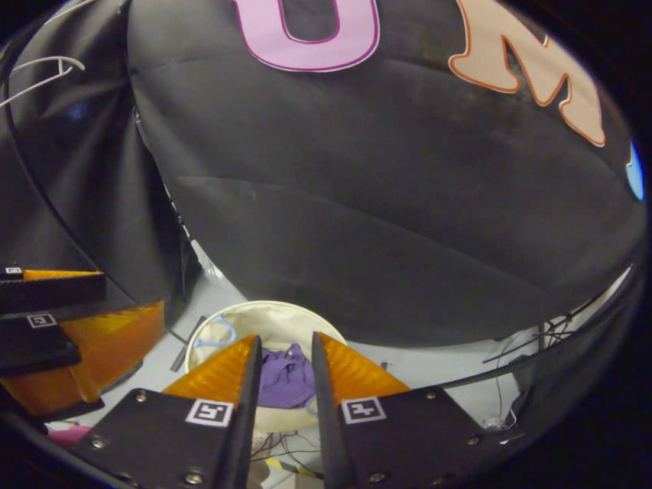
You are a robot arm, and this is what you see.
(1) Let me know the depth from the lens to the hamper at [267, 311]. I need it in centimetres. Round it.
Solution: 60cm
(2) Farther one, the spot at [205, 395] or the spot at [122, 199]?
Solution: The spot at [122, 199]
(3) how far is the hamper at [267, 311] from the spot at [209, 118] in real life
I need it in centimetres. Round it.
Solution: 55cm
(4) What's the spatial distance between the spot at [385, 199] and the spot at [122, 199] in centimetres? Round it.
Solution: 69cm
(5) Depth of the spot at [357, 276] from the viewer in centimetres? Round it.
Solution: 63cm
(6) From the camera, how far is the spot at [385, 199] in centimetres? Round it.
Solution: 45cm
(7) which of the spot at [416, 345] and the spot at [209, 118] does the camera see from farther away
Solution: The spot at [416, 345]
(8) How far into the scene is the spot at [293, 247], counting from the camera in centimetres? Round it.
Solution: 63cm
